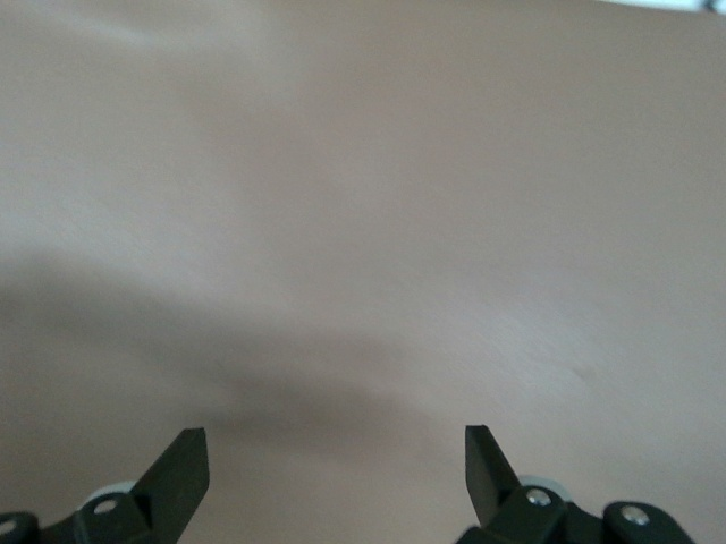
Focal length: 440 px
What's the camera depth reading for the spot at <546, 144>?
[A] 12.4 inches
[B] 7.1 inches
Answer: [A]
Find the depth of the spot at <701, 118>.
[A] 12.2 inches
[B] 6.5 inches
Answer: [A]
Between the spot at <619, 461> and the spot at <641, 336>, what's the distance?
[A] 1.5 inches
[B] 0.3 inches
[C] 3.3 inches
[D] 0.7 inches
Answer: [C]
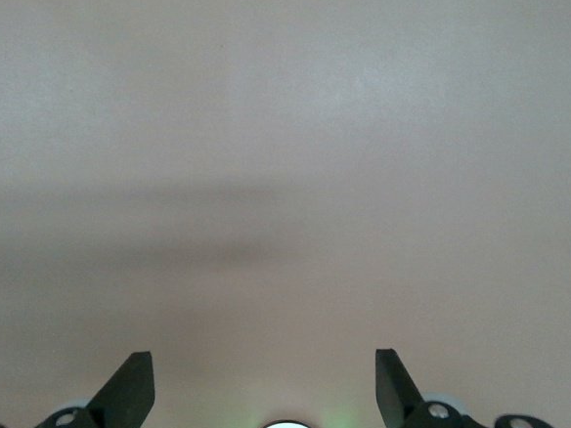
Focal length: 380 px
What's the camera depth reading for the spot at <181, 329>?
[A] 43.4 inches
[B] 27.0 inches
Answer: [B]
Find the depth of the spot at <454, 192>.
[A] 14.7 inches
[B] 24.1 inches
Answer: [B]
Between the spot at <332, 217> and the spot at <457, 39>, what's the distance?
[A] 12.9 inches
[B] 3.7 inches
[C] 5.6 inches
[D] 8.5 inches
Answer: [A]
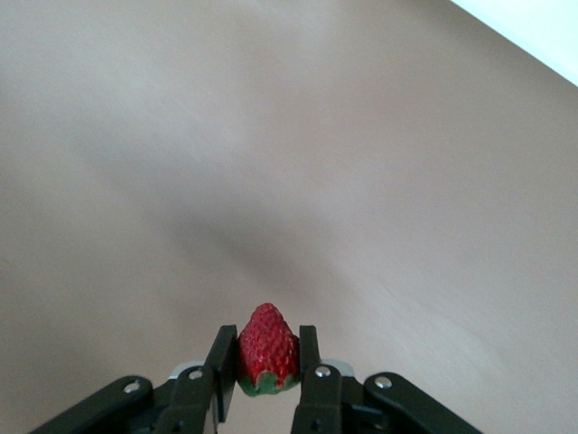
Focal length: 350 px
What's the camera depth reading for the spot at <387, 187>?
[A] 20.1 inches
[B] 35.3 inches
[C] 11.4 inches
Answer: [C]
Find the depth of the spot at <284, 337>.
[A] 11.3 inches
[B] 5.9 inches
[C] 21.7 inches
[D] 41.8 inches
Answer: [B]
Between the spot at <476, 304> and the spot at <219, 228>, what's the distance?
[A] 8.5 inches
[B] 15.5 inches
[C] 4.7 inches
[D] 28.3 inches
Answer: [A]
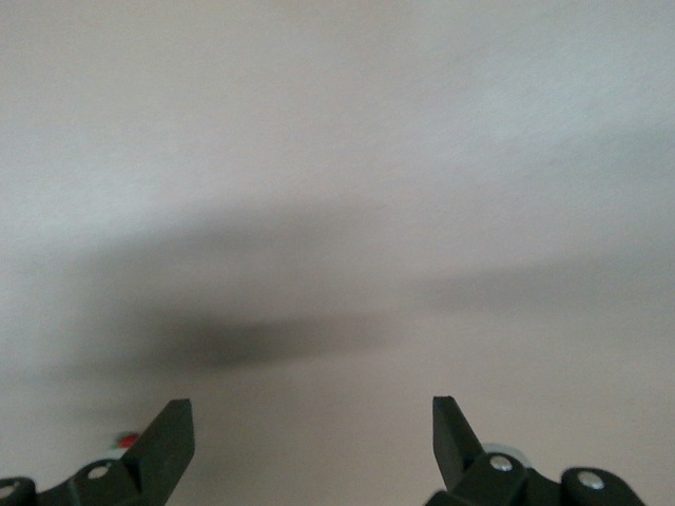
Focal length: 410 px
What's the camera depth reading for the spot at <35, 40>?
[A] 11.5 inches
[B] 17.4 inches
Answer: [A]
Find the depth of the spot at <101, 284>.
[A] 12.8 inches
[B] 22.1 inches
Answer: [A]
Between the spot at <101, 284> and the spot at <358, 459>, what's the distance?
[A] 1.7 inches
[B] 5.5 inches
[C] 9.9 inches
[D] 3.1 inches
Answer: [C]
